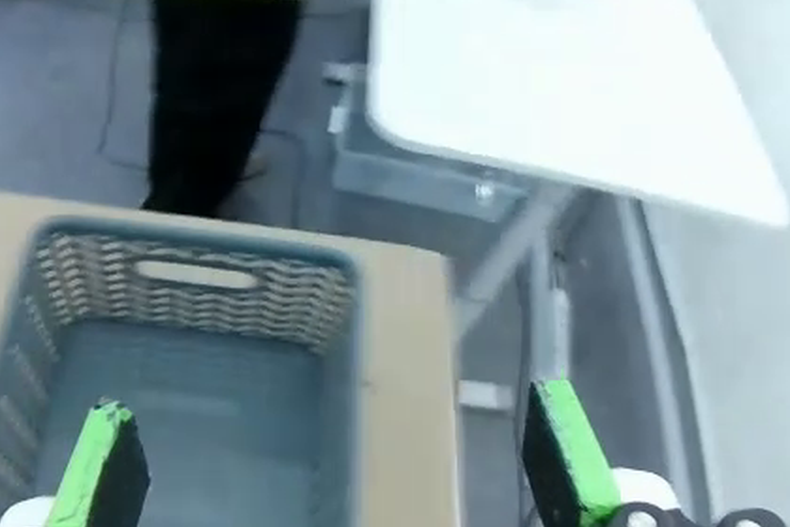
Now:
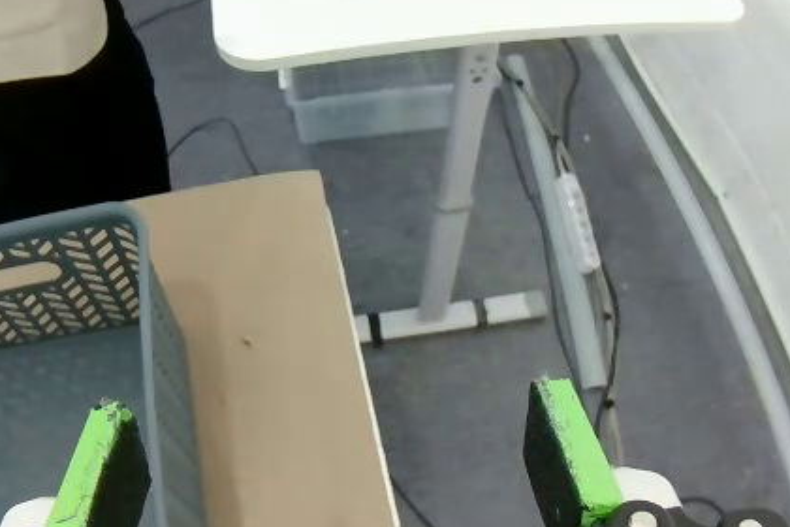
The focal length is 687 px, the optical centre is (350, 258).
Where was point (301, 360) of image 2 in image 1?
[409, 411]
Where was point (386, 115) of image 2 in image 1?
[416, 185]
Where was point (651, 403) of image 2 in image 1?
hidden
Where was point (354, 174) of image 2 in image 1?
[372, 229]
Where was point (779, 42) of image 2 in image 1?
[787, 234]
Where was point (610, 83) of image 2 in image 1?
[618, 218]
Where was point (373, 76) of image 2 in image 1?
hidden
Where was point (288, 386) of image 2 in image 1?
[395, 429]
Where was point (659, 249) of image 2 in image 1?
[621, 380]
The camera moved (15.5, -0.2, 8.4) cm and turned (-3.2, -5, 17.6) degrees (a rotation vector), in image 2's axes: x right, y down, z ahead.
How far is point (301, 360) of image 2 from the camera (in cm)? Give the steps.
Match in image 1: (409, 411)
Lens distortion: small
With the camera's turn undone = (409, 411) rotated by (3.2, 5, -17.6) degrees = (506, 339)
Parallax in x = 506 - 301 = 205 px
Pixels from centre = 506 - 350 = 156 px
Depth = (focal length * move right - pixels from centre * move ahead) / parallax = (687 * 15.5 - 156 * 8.4) / 205 = (10648.5 - 1310.4) / 205 = 9338.1 / 205 = 45.6 cm
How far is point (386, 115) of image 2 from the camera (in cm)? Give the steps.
Match in image 1: (416, 185)
Lens distortion: small
With the camera's turn undone = (416, 185) rotated by (3.2, 5, -17.6) degrees = (445, 119)
Parallax in x = 445 - 386 = 59 px
Pixels from centre = 445 - 350 = 95 px
Depth = (focal length * move right - pixels from centre * move ahead) / parallax = (687 * 15.5 - 95 * 8.4) / 59 = (10648.5 - 798) / 59 = 9850.5 / 59 = 167.0 cm
